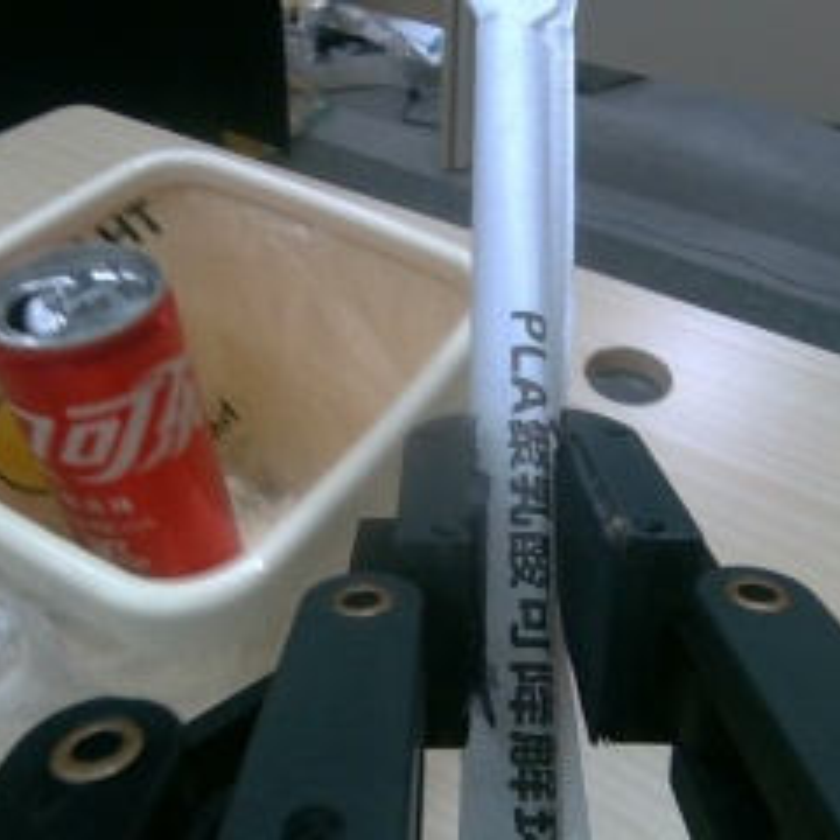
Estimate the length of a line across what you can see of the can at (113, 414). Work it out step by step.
Actual size ~ 5.0 cm
Endpoints: (30, 440), (197, 389)
Apparent size = sqrt((197 - 30)**2 + (440 - 389)**2) = 175 px
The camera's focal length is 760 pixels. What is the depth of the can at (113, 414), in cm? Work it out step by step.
Distance = focal length * actual size / apparent size = 760 * 5.0 / 175 = 21.7 cm
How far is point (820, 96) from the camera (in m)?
1.392
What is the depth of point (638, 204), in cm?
178.5
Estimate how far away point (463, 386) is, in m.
0.223
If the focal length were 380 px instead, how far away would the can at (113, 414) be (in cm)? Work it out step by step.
Distance = focal length * actual size / apparent size = 380 * 5.0 / 175 = 10.9 cm
